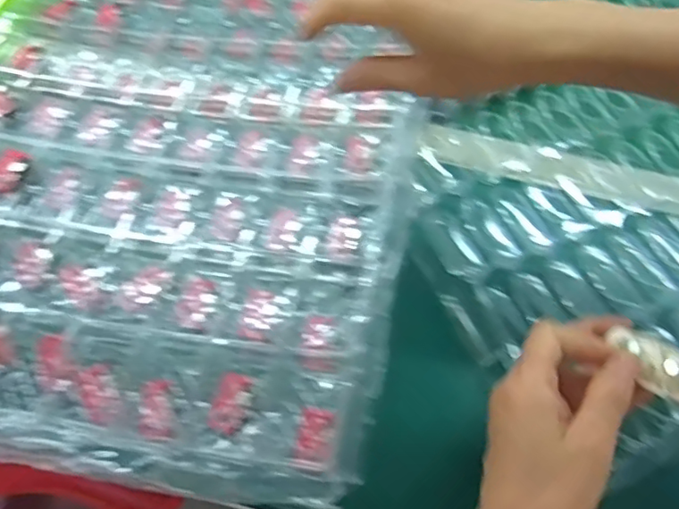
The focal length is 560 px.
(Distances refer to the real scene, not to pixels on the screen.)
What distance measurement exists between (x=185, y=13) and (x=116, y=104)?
0.114 metres

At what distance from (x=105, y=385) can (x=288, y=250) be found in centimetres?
14.5

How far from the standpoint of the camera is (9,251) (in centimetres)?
41.6

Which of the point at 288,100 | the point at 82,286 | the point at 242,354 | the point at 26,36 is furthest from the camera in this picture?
the point at 26,36

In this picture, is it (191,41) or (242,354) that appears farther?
(191,41)

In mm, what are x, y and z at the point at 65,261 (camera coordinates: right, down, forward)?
(-197, 5, 417)

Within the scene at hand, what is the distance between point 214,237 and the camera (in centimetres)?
42.5

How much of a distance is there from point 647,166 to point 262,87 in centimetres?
34.1

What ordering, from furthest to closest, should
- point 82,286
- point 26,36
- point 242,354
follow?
point 26,36, point 82,286, point 242,354

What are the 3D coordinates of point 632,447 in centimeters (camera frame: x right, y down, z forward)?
(18.2, 12.0, 33.8)

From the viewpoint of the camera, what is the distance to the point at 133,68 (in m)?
0.502

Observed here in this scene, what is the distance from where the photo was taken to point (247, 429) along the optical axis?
1.116 feet

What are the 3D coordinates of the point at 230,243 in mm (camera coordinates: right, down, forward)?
(-80, -8, 418)

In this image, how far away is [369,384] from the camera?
34.0 cm

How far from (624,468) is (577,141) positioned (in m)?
0.274

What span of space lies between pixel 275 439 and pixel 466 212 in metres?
0.236

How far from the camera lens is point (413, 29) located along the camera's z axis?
11.15 inches

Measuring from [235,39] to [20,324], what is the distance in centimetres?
28.6

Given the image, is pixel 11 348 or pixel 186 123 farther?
pixel 186 123

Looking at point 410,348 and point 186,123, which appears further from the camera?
point 186,123

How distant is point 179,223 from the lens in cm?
43.7

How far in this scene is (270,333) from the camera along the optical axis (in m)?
0.371

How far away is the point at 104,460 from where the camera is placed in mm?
335
